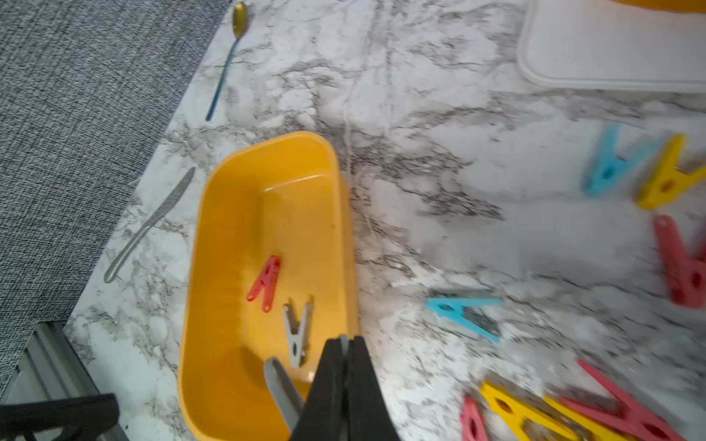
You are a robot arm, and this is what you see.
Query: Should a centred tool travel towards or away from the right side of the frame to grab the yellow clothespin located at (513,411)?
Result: Towards
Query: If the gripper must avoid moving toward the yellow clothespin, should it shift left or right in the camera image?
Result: Left
